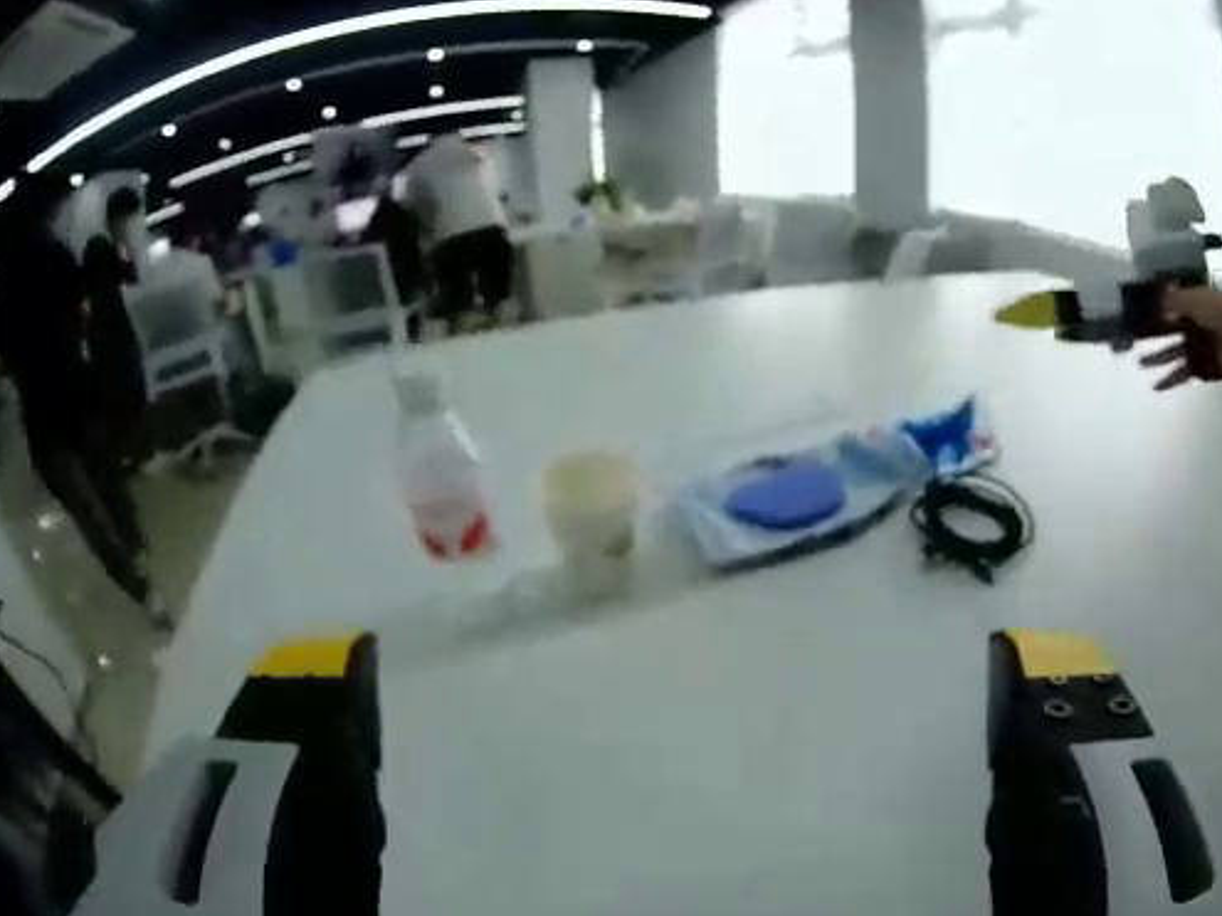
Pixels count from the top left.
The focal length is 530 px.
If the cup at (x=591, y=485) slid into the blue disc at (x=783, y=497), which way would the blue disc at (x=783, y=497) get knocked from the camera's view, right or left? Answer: right
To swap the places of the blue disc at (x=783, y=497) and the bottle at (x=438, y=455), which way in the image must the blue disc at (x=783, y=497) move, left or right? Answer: left
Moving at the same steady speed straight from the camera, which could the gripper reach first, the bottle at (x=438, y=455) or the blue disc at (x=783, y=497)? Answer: the bottle
